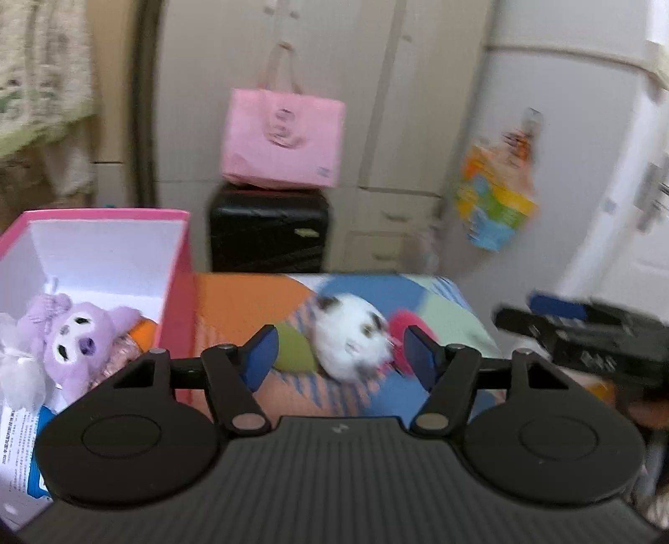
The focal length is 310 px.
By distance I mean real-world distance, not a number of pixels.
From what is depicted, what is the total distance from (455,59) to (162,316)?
1128 millimetres

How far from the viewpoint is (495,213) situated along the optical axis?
0.750 metres

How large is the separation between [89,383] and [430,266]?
114.8cm

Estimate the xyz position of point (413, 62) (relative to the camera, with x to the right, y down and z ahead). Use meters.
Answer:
(0.246, -0.640, 0.850)

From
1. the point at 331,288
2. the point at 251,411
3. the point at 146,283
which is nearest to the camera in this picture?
the point at 251,411

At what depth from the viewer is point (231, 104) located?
2.459 feet

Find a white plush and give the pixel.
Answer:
(17, 372)

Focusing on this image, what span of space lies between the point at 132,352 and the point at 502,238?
2.891 feet

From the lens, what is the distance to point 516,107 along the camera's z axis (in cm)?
77.8

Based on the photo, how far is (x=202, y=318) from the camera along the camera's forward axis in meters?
0.304

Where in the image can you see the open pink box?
(178, 289)

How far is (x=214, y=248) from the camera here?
2.701 feet

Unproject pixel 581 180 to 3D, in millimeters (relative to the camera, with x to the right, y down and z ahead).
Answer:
(588, -189, 565)

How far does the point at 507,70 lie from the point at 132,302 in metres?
1.163

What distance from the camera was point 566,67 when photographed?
54.9cm

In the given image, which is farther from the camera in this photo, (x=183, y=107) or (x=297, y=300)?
(x=183, y=107)

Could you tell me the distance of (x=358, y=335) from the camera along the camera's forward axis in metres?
0.248

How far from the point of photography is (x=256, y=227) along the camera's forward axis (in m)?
0.815

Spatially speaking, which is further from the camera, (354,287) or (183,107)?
(183,107)
